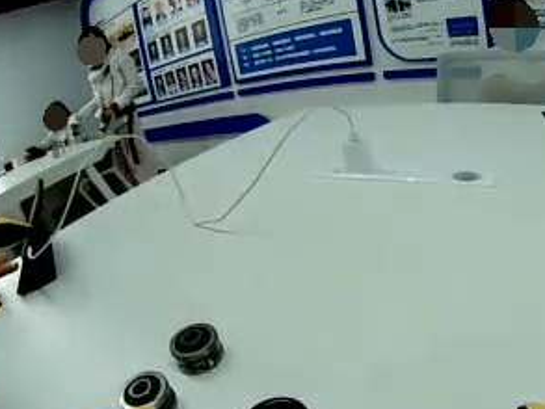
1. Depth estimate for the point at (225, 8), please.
approximately 274.2 cm
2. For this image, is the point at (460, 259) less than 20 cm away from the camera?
nope
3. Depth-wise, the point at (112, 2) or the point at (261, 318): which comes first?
the point at (261, 318)
